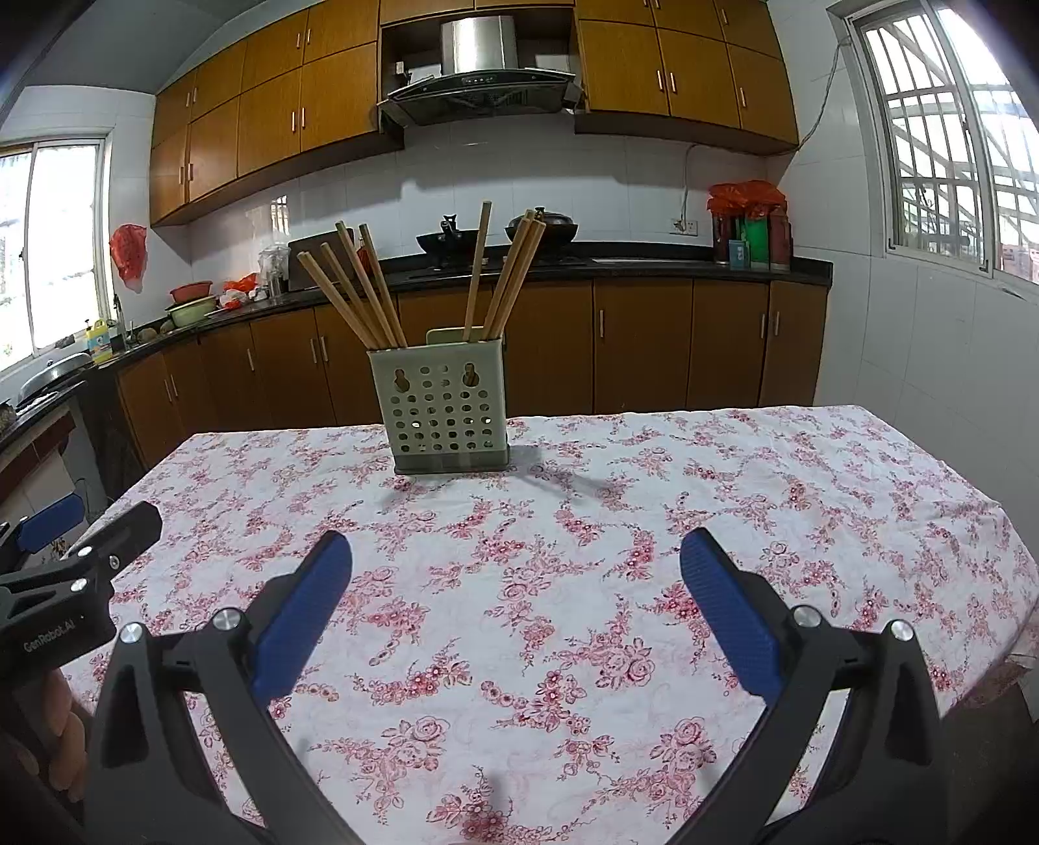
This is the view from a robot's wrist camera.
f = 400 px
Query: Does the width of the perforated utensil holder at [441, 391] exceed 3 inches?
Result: Yes
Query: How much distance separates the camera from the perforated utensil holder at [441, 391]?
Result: Approximately 39.1 centimeters
